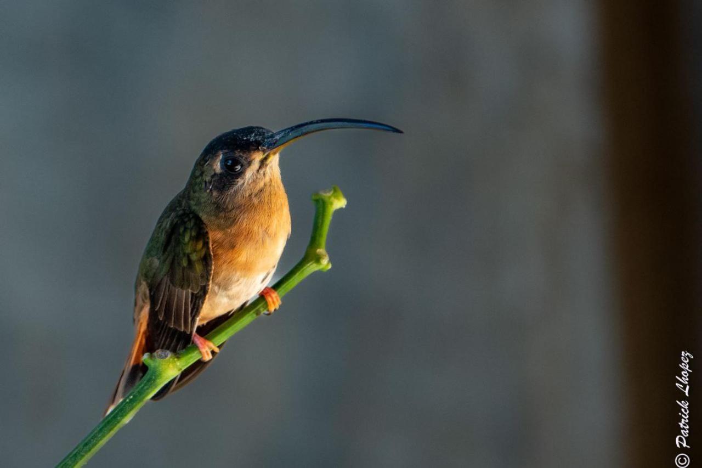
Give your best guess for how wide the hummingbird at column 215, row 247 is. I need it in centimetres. 3.8 cm.
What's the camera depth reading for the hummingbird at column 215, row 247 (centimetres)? 26.1 cm.
